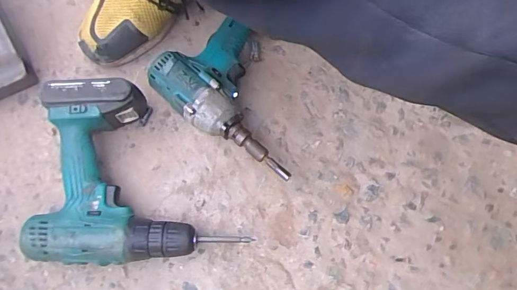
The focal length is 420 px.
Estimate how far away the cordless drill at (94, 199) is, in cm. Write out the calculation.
Edge pixels: (19, 237), (253, 239)
Physical size ≈ 26.9 cm
Size in pixels = √((253 - 19)² + (239 - 237)²) = 234 px
Distance = focal length × physical size / size in pixels = 420 × 26.9 / 234 = 48.3 cm
